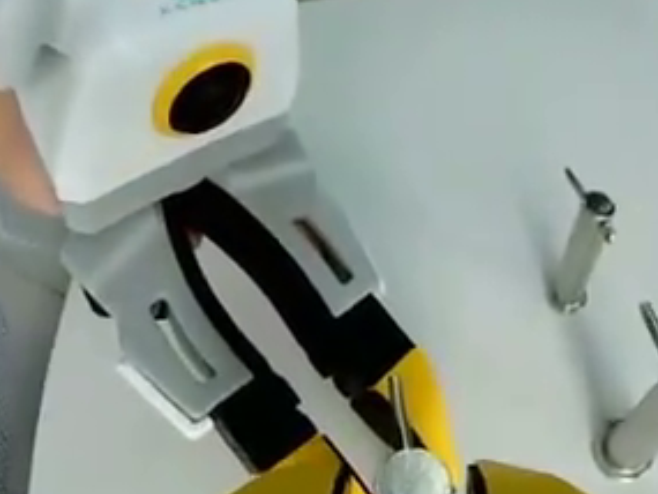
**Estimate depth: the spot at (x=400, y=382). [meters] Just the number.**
0.144

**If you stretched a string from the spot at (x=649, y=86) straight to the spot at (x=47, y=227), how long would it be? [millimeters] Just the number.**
439

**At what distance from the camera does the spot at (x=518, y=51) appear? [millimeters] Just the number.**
351

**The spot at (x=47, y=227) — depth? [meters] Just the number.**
0.278

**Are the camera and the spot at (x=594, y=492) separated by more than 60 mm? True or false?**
True

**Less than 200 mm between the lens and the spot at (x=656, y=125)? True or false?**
False

